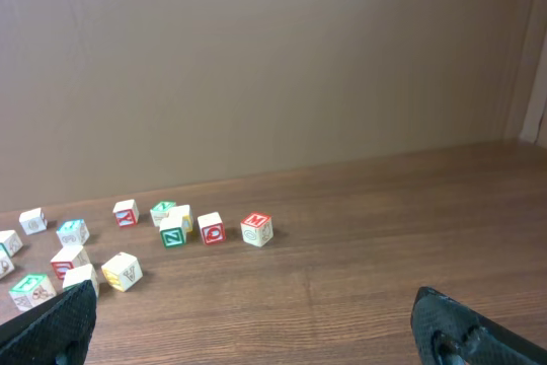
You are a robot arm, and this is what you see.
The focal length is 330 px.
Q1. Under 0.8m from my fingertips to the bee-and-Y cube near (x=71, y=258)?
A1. yes

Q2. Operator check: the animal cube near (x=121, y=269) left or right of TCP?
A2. left

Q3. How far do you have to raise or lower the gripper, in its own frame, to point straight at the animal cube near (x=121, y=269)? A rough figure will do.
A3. down: 18cm

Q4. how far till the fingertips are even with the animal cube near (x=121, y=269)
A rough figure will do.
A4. 23cm

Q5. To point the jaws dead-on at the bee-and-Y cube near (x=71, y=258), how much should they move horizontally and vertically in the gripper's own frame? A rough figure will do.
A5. left: 23cm and down: 19cm

